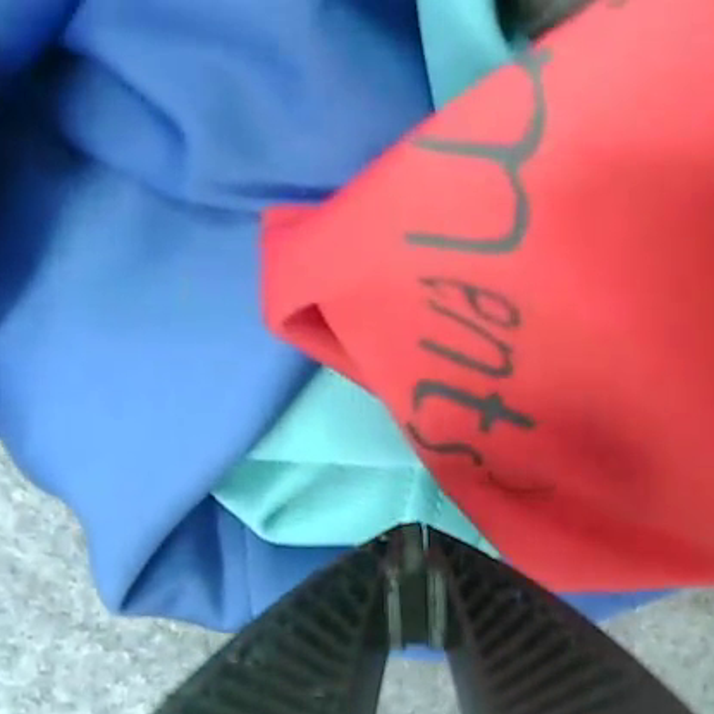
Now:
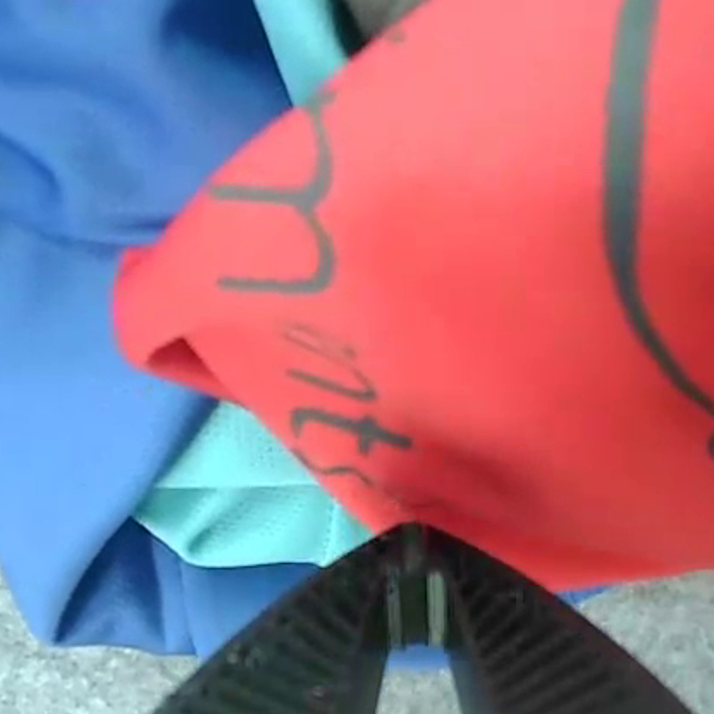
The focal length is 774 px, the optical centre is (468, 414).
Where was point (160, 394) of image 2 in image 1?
[268, 364]
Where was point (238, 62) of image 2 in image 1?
[386, 42]
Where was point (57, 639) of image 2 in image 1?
[122, 607]
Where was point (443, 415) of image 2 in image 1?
[574, 395]
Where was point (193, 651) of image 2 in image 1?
hidden
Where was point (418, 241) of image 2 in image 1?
[614, 208]
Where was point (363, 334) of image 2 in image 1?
[530, 302]
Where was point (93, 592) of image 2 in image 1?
[163, 563]
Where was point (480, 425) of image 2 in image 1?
[611, 408]
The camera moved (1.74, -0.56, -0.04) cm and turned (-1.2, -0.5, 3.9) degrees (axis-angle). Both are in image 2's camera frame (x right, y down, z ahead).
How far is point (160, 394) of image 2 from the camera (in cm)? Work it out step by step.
In image 1: (268, 364)
Lens distortion: small
Corrected for the turn = (268, 364) rotated by (1.2, 0.5, -3.9) degrees = (271, 361)
Parallax in x = 271 − 160 = 111 px
Pixels from centre = 271 − 468 = -197 px
Depth = (focal length × move right − pixels from centre × move ahead) ÷ parallax = (774 × 1.74 − (-197) × (-0.04)) ÷ 111 = (1346.76 − 7.88) ÷ 111 = 1338.88 ÷ 111 = 12.1 cm
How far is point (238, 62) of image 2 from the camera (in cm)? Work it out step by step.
In image 1: (386, 42)
Lens distortion: small
Corrected for the turn = (386, 42) rotated by (1.2, 0.5, -3.9) degrees = (366, 29)
Parallax in x = 366 − 238 = 128 px
Pixels from centre = 366 − 468 = -102 px
Depth = (focal length × move right − pixels from centre × move ahead) ÷ parallax = (774 × 1.74 − (-102) × (-0.04)) ÷ 128 = (1346.76 − 4.08) ÷ 128 = 1342.68 ÷ 128 = 10.5 cm
